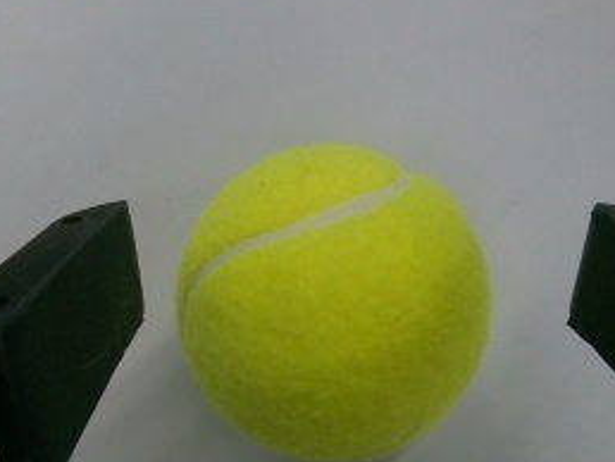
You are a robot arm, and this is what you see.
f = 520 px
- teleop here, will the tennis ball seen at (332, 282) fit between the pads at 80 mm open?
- yep
